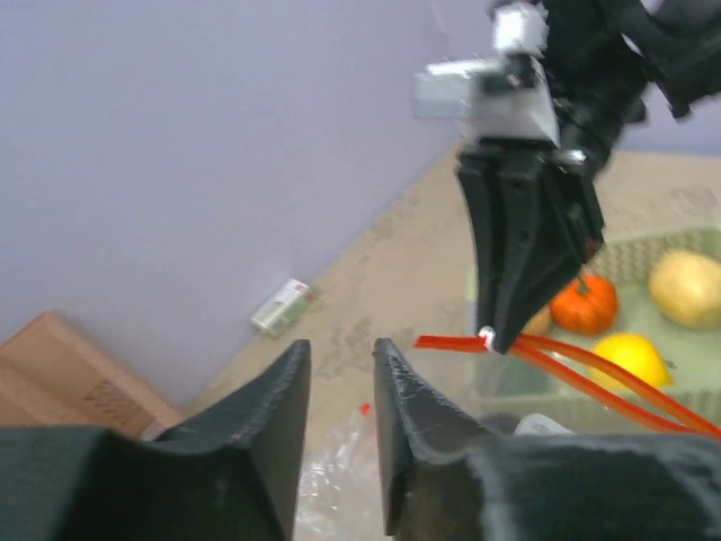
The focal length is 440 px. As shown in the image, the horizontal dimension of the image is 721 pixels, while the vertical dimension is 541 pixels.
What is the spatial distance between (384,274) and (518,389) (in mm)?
332

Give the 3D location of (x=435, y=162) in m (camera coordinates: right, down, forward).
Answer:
(0.156, -0.251, 0.986)

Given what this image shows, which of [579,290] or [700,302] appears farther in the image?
[579,290]

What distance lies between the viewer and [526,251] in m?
0.257

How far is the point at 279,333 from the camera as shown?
77.8 centimetres

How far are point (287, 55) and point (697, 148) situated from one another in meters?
0.693

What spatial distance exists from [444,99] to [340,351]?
1.731 ft

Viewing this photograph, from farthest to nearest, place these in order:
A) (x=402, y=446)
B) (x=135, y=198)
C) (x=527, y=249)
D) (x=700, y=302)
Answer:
(x=135, y=198)
(x=700, y=302)
(x=527, y=249)
(x=402, y=446)

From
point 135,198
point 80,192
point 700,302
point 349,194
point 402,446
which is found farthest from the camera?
point 349,194

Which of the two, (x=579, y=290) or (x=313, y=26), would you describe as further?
(x=313, y=26)

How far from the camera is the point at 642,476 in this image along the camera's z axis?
3.1 centimetres

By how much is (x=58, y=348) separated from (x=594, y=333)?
70.9 centimetres

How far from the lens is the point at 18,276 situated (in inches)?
22.30

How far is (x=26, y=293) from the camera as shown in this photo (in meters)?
0.576

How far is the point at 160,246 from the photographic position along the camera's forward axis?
670 millimetres

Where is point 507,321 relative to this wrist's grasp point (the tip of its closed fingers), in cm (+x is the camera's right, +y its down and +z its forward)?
(9.8, 0.5, 13.0)

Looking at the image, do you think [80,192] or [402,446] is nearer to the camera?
[402,446]

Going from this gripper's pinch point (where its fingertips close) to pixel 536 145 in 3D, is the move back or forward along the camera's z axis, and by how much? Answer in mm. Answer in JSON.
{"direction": "forward", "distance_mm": 91}

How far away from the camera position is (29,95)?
53.0 cm

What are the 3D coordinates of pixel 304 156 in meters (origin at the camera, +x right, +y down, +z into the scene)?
(-0.111, -0.213, 0.788)

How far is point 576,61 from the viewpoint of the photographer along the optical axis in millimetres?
260

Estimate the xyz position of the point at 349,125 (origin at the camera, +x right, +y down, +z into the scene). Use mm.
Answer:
(-31, -283, 832)

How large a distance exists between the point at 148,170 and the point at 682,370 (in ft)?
2.387

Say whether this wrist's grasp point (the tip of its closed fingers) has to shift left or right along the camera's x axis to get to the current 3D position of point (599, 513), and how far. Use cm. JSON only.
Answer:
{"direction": "right", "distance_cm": 2.4}

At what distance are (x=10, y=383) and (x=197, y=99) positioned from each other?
1.490 ft

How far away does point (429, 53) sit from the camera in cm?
91.1

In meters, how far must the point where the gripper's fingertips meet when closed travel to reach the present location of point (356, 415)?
0.468
